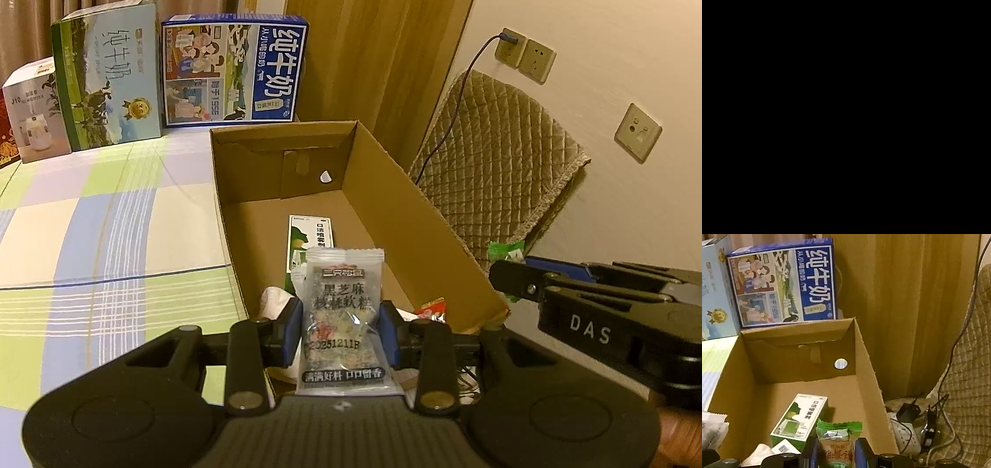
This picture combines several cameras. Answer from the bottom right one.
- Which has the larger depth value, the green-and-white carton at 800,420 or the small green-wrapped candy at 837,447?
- the green-and-white carton
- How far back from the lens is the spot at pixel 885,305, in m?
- 0.848 metres
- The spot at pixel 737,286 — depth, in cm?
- 67.2 centimetres
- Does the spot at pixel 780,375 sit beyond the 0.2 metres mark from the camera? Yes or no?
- yes
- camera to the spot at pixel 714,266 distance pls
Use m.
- 0.592 metres
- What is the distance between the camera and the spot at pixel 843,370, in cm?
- 53.6 centimetres
